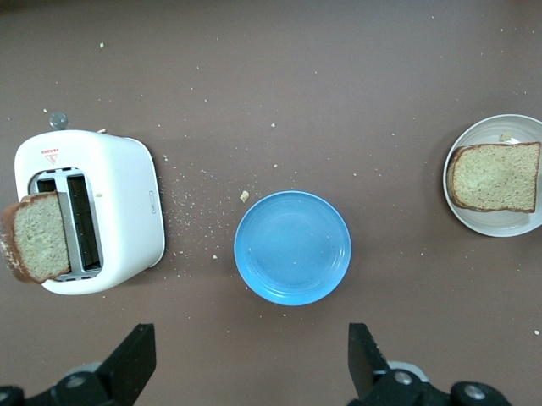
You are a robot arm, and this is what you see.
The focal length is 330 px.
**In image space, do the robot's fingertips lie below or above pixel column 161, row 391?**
In the photo, the robot's fingertips are above pixel column 161, row 391.

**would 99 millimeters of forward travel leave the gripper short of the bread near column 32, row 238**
yes

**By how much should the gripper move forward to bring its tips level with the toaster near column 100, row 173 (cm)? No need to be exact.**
The toaster near column 100, row 173 is 26 centimeters ahead.

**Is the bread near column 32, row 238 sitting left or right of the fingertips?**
Going by the photo, left.

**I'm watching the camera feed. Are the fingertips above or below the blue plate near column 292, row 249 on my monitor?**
In the photo, the fingertips are below the blue plate near column 292, row 249.

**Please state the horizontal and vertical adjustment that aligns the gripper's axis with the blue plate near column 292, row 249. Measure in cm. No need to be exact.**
Shift 4 centimeters right and 5 centimeters down.

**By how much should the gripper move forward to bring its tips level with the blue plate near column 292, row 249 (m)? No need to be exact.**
I'd say 0.41 meters.

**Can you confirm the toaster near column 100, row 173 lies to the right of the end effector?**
no

